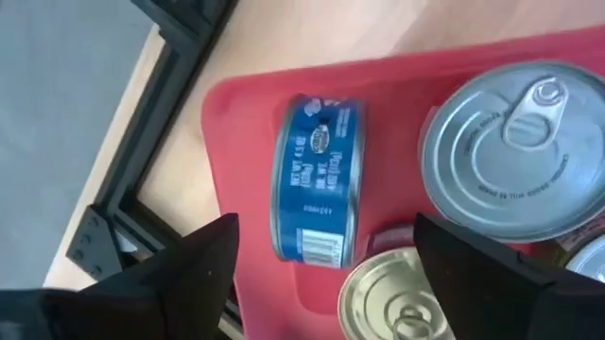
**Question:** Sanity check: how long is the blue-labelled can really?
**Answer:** 7.6 cm

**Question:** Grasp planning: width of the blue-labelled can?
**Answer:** 3.6 cm

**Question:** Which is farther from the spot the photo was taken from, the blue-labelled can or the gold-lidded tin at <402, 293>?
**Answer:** The gold-lidded tin

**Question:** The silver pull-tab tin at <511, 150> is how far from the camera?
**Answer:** 14.8 cm

